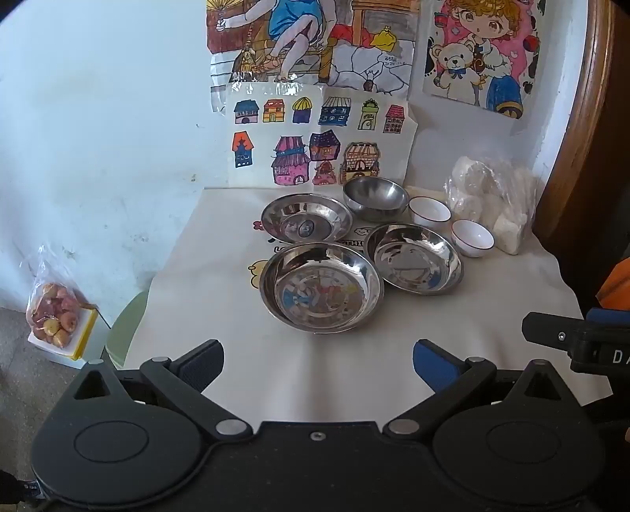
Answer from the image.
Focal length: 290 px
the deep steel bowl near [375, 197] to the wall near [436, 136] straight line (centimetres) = 19.0
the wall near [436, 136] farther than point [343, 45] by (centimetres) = 12.1
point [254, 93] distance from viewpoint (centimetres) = 46.3
